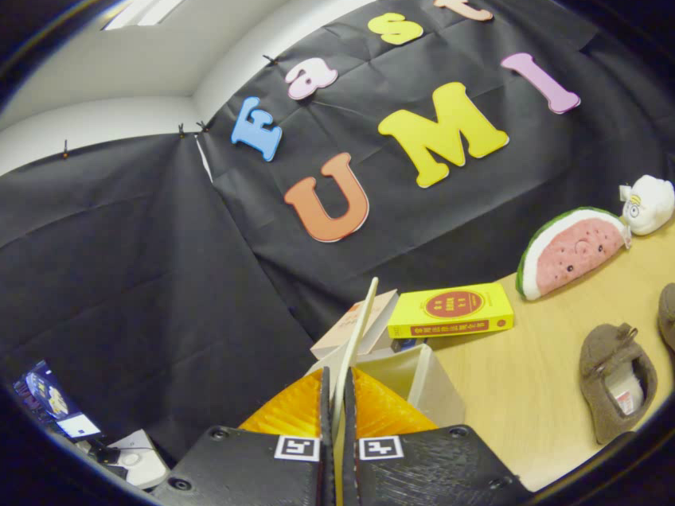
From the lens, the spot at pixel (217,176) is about 109.2 cm away.
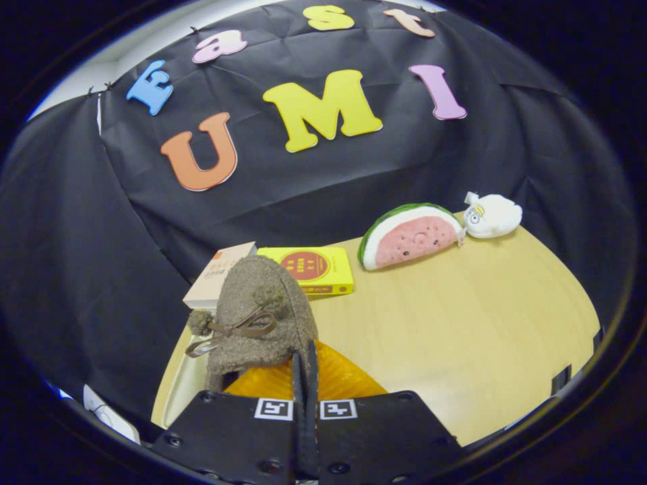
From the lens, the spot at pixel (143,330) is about 63.6 cm away.
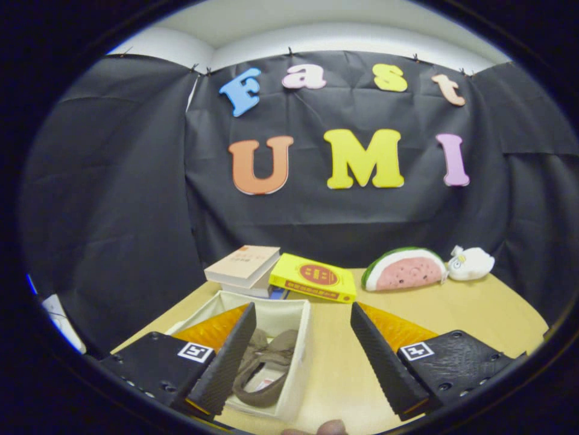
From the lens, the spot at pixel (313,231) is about 89.7 cm away.
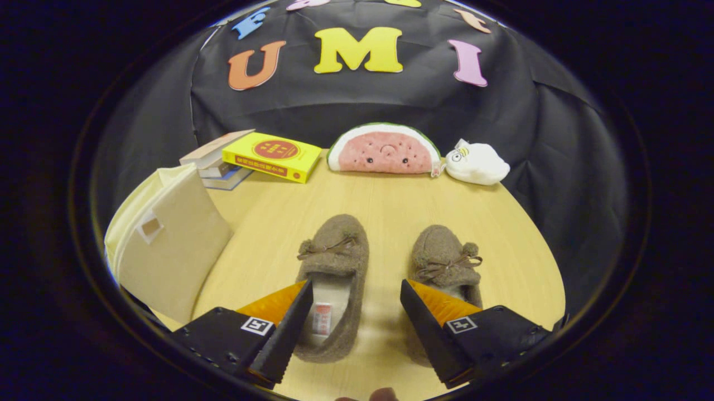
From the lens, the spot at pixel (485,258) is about 25.2 cm away.
